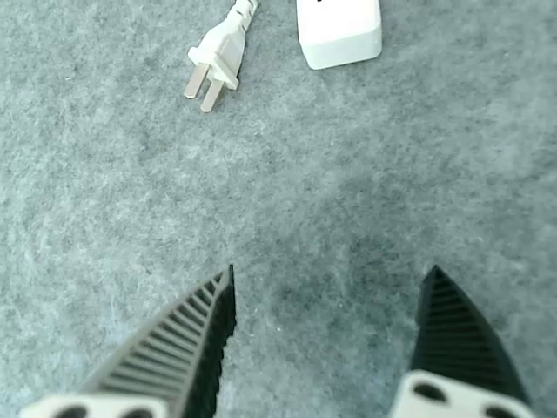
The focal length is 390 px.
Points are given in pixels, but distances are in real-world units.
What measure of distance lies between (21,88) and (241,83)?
0.12 m

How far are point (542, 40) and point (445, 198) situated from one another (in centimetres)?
6.3

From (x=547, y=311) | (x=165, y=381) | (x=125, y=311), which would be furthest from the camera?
(x=125, y=311)

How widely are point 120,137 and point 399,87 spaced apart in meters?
0.12

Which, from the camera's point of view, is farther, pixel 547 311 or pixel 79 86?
pixel 79 86

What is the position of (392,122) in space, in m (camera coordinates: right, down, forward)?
(0.046, -0.031, 0.148)

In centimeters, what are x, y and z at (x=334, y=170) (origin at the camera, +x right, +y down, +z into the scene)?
(2.5, -1.4, 15.2)

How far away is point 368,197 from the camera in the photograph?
147mm

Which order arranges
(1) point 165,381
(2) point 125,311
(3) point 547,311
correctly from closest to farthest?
(1) point 165,381 → (3) point 547,311 → (2) point 125,311

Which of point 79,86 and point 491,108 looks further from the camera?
point 79,86

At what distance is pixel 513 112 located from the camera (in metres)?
0.14

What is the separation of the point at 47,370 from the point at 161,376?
0.13m

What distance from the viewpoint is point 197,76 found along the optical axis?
16.2cm

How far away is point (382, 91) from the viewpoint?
150 mm

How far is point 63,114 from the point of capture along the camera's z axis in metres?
0.20

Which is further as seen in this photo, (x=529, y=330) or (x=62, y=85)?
(x=62, y=85)

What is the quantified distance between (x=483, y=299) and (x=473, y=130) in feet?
0.19

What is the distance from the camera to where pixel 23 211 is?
0.20 metres

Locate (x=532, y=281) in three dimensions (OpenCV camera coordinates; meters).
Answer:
(0.086, 0.025, 0.130)

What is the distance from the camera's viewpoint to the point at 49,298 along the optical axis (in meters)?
0.18

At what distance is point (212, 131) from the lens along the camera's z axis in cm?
16.8

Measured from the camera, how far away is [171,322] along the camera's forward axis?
9.7 cm
